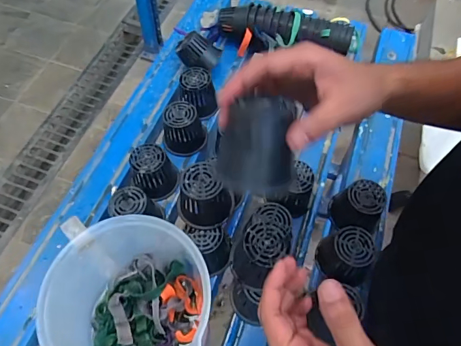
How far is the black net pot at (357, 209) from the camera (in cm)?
57.8
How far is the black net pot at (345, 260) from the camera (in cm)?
54.1
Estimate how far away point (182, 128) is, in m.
0.618
